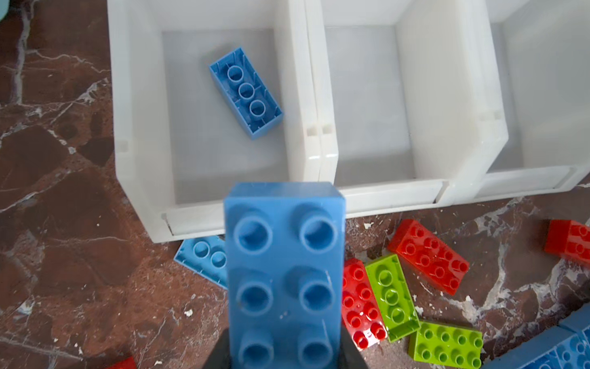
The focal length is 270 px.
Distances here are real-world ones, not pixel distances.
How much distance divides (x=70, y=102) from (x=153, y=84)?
0.090 metres

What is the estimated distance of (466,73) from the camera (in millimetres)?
197

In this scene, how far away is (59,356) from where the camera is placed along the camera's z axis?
0.204 meters

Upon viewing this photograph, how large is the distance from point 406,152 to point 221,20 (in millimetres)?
199

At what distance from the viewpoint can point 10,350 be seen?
0.199 metres

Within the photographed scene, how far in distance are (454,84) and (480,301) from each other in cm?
19.2

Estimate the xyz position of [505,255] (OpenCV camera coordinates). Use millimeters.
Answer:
(206, 65, 274)

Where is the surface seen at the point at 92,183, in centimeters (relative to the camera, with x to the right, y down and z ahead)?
(-16.8, -0.1, 22.0)

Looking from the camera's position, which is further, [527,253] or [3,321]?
[527,253]

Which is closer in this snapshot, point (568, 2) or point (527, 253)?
point (568, 2)

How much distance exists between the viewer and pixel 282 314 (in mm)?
73

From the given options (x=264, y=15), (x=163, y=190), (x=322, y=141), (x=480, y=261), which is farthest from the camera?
(x=480, y=261)

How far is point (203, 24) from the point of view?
0.233 m

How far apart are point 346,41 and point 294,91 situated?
11.8cm

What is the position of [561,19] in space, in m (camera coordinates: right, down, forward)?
(0.229, -0.133, 0.244)

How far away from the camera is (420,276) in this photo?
0.257m

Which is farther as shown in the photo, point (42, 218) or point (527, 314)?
point (527, 314)

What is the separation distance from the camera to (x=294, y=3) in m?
0.179

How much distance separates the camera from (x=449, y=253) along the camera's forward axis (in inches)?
9.47

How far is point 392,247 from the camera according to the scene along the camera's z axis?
0.799 feet

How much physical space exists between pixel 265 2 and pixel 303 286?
22.2 cm

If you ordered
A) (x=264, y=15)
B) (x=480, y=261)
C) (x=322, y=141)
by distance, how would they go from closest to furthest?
(x=322, y=141) < (x=264, y=15) < (x=480, y=261)
